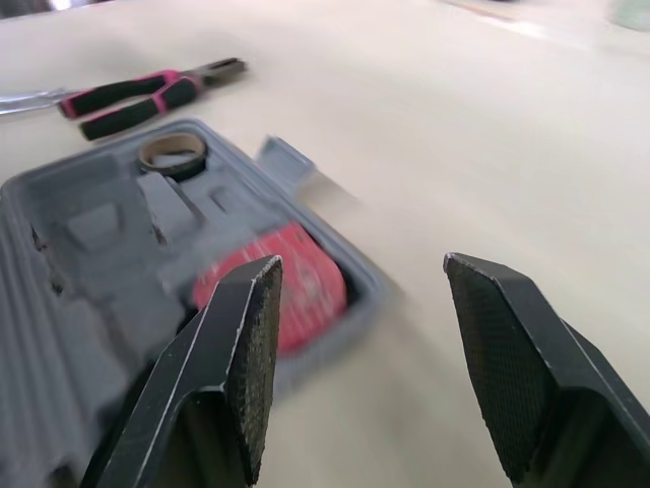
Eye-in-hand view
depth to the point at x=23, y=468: 12.0 centimetres
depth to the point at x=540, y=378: 6.0 centimetres
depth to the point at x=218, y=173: 23.9 centimetres
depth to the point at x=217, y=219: 20.9 centimetres
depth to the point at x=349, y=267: 17.9 centimetres
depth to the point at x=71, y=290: 17.4 centimetres
